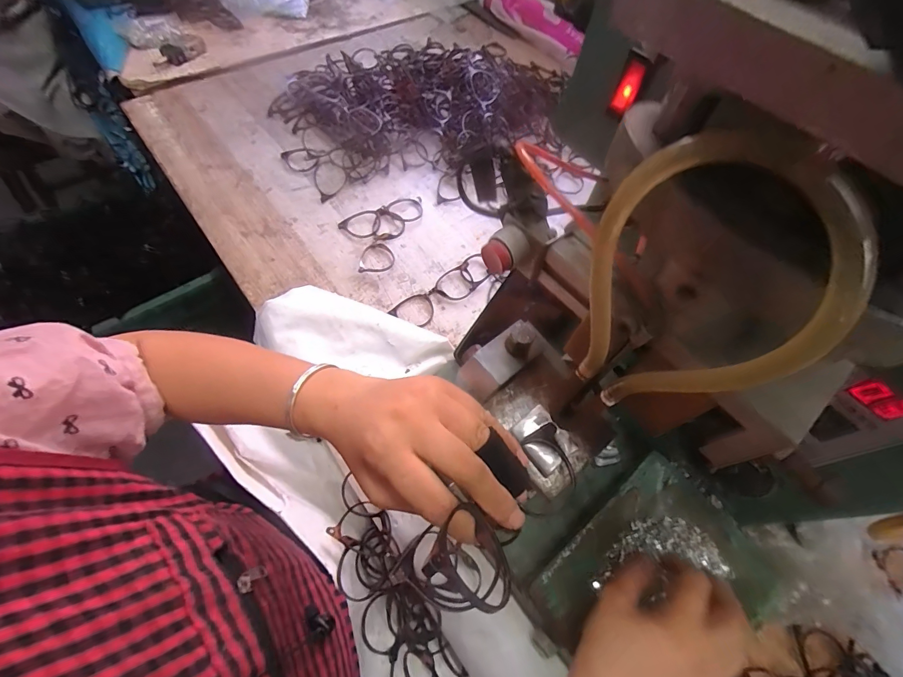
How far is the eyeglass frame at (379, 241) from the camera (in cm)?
61.9
